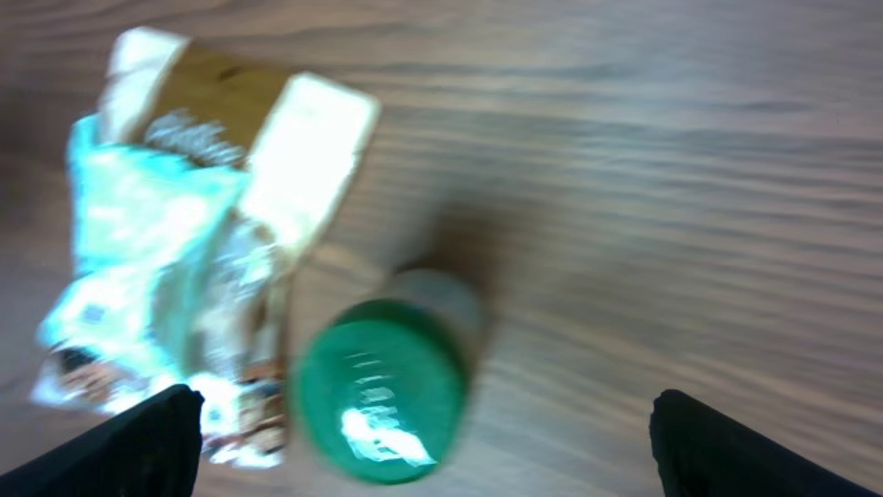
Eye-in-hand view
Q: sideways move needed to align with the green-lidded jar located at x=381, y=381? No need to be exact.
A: left by 2 centimetres
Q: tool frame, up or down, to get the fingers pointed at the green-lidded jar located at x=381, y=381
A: down
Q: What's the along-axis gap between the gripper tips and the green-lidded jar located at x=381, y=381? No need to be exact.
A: approximately 5 centimetres
